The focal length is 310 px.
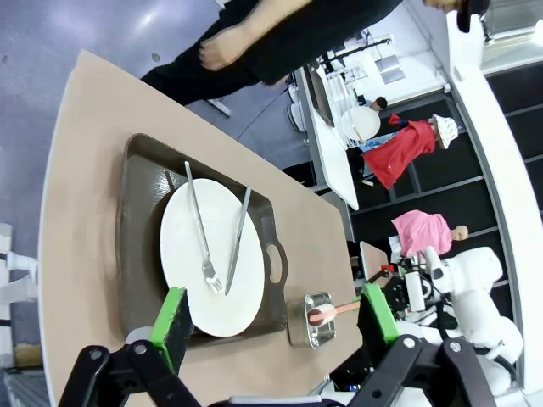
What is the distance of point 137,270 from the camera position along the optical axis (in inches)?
14.26

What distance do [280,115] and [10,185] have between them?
9.801 feet

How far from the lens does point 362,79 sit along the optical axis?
4693 mm

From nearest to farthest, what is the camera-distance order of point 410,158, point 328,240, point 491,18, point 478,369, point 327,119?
1. point 478,369
2. point 328,240
3. point 327,119
4. point 410,158
5. point 491,18

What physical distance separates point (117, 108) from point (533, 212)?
4593mm

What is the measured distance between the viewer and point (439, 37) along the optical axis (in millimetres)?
3365

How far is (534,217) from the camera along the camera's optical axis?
9.967 ft

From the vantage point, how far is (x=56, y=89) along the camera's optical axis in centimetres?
110.9

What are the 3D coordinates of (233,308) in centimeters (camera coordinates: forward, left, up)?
(48.6, 6.1, -16.4)

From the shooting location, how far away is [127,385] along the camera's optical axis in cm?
9.0

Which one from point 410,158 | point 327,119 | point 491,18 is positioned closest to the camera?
point 327,119

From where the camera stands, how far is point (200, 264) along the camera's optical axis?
451 mm

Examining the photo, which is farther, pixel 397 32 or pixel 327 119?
pixel 397 32

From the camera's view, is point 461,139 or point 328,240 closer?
point 328,240

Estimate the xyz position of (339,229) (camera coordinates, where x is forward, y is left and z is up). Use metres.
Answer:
(1.231, -0.280, -0.086)

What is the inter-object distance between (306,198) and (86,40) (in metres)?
1.46

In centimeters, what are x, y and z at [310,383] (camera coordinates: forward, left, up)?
(67.1, -9.7, -43.2)

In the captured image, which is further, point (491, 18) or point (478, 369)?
point (491, 18)

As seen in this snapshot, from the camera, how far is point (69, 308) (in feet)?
0.88

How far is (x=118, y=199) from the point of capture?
34.4 centimetres

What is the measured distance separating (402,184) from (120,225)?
4.52 meters

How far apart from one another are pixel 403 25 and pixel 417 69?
2.573ft

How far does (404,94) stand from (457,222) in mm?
2130
